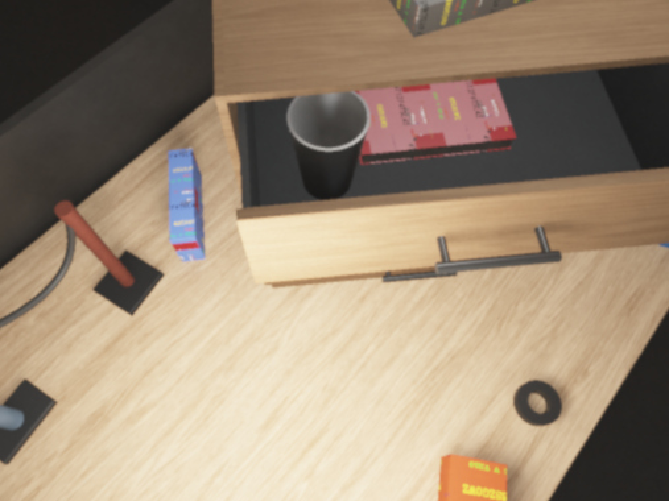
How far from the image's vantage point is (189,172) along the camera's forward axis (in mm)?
883

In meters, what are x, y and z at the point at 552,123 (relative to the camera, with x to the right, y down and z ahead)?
(0.261, -0.153, 0.650)

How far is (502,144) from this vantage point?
624mm

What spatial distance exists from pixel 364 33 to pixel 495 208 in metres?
0.206

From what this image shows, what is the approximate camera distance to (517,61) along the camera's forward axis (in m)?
0.491

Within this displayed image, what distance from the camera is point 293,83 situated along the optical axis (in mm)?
476

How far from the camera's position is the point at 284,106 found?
0.654 meters

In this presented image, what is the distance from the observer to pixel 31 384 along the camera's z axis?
0.803 meters

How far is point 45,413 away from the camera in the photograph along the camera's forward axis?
31.02 inches

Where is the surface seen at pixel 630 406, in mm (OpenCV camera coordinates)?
(768, 406, 1449)

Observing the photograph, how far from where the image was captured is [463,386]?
32.86 inches

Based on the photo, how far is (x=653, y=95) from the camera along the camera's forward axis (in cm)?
59.0

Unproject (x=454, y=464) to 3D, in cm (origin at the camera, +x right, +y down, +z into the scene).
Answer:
(15.8, 28.3, 72.6)

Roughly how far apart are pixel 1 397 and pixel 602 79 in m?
0.964

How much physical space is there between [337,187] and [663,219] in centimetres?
31.7
